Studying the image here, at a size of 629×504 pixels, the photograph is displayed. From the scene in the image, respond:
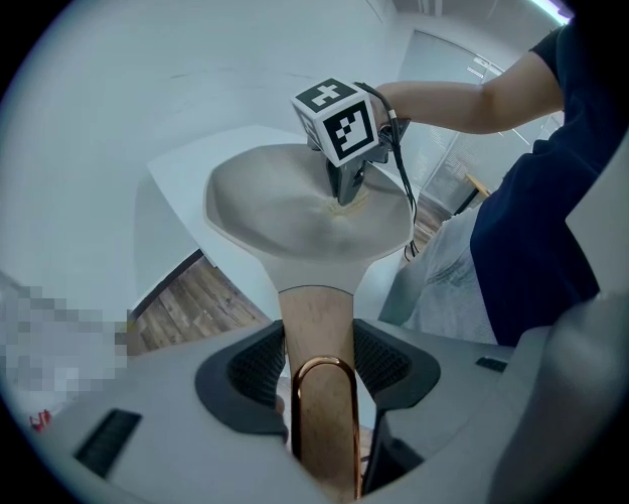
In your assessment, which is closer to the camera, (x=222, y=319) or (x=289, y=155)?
(x=289, y=155)

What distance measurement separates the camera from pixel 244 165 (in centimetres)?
24.2

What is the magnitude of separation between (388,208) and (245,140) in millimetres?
646

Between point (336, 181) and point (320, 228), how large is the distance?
9.6cm

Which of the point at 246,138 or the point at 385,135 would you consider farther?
the point at 246,138

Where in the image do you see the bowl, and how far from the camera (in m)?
(285, 211), 0.288 m

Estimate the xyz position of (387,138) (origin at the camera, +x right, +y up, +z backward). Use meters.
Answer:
(0.103, 0.160, -0.172)

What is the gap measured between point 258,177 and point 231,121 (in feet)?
2.699

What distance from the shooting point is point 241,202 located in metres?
0.243

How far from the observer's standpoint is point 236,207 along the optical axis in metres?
0.231

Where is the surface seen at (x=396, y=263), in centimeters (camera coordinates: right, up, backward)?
(15.2, -2.2, -26.4)

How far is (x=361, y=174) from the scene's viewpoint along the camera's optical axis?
0.717 feet

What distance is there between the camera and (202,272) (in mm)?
922

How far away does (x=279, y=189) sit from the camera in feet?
0.983

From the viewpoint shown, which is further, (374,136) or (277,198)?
(277,198)

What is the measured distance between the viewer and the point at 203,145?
1.545 feet

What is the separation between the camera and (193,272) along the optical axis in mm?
908

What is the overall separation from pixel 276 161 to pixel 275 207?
0.099m
